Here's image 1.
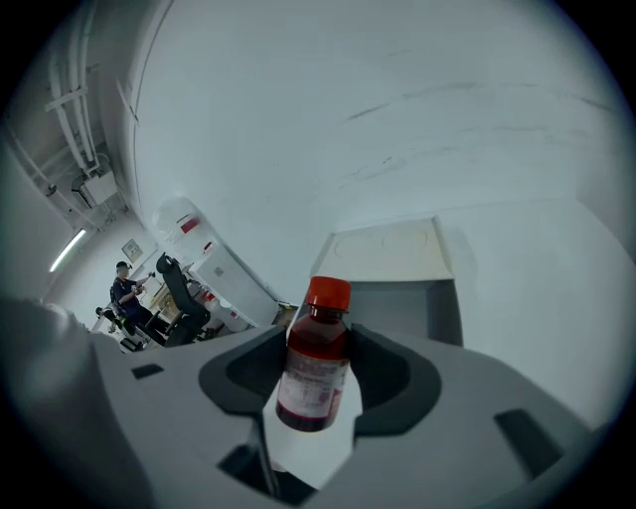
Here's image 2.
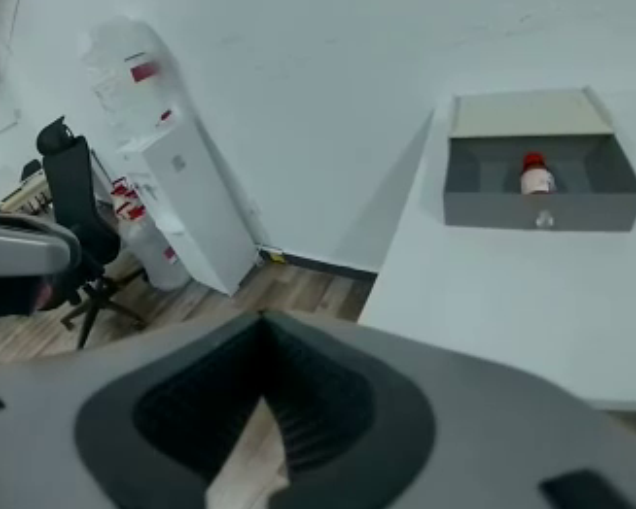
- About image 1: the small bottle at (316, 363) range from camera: 3.1 inches
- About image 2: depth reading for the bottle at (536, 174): 12.7 inches
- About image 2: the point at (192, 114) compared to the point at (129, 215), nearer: the point at (192, 114)
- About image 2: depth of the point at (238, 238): 51.4 inches
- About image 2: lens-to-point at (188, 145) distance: 37.9 inches
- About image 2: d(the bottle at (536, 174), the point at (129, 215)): 56.2 inches
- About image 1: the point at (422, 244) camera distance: 8.6 inches
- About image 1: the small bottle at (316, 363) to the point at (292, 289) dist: 37.6 inches
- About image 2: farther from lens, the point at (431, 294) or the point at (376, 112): the point at (376, 112)
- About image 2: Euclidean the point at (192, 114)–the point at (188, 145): 5.0 inches
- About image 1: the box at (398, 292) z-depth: 9.6 inches
